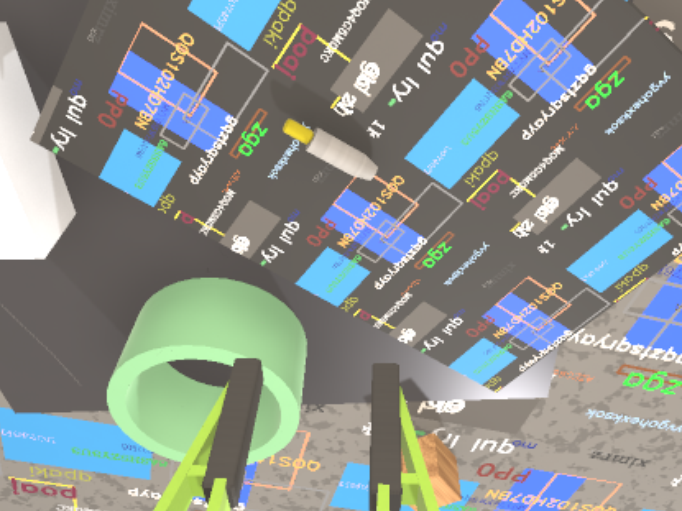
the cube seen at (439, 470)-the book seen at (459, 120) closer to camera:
the book
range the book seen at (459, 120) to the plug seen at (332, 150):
48 millimetres
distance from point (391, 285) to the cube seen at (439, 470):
151 millimetres
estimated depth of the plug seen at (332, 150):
222 millimetres
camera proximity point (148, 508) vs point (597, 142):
point (597, 142)
